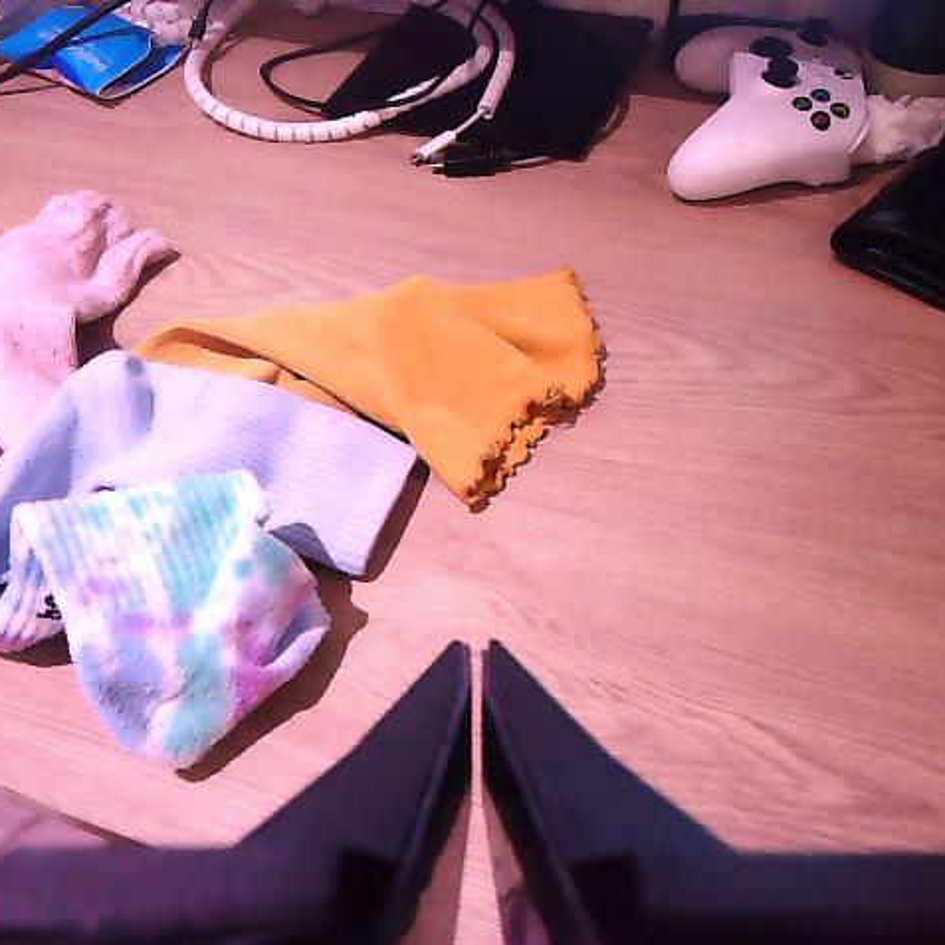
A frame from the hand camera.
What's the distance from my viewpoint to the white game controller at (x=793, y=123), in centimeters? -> Approx. 48.6 centimeters
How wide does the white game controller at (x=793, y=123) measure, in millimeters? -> Approx. 86 millimeters
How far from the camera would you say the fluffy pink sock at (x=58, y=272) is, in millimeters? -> Approx. 477 millimeters
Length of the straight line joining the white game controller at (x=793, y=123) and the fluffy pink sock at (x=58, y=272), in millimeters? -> Approx. 401 millimeters
